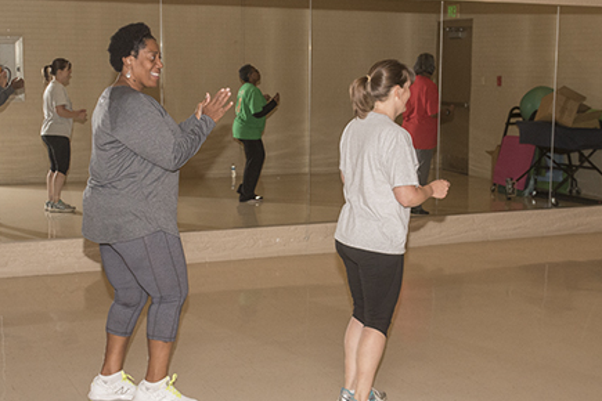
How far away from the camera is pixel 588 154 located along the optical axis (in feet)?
30.4

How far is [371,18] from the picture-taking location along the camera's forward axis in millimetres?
7606

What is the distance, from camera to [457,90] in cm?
807

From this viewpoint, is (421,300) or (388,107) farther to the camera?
(421,300)

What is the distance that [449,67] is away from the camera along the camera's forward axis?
7.93 m

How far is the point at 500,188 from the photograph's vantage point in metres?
8.38

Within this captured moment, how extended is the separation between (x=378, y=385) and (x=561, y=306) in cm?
207

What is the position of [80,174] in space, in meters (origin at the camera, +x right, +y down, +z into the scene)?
(-1.77, -0.21, 6.70)

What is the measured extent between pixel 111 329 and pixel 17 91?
130 inches

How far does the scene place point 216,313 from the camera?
5.50 metres

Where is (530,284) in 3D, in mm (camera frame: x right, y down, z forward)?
(1745, 636, 6285)

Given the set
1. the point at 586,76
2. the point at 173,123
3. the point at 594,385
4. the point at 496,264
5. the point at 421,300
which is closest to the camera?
the point at 173,123

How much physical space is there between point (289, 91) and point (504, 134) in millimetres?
2482

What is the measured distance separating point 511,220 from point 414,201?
501cm

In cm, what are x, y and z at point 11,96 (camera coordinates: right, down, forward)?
(-225, -81, 648)

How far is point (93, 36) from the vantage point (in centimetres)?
661

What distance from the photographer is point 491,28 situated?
25.6 feet

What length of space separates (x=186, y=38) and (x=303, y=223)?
190 centimetres

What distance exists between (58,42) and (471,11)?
3.74m

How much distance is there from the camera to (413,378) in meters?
4.27

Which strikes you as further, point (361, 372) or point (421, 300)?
point (421, 300)

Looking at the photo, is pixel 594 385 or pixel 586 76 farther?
pixel 586 76

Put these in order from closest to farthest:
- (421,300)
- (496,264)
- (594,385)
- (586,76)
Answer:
(594,385) < (421,300) < (496,264) < (586,76)
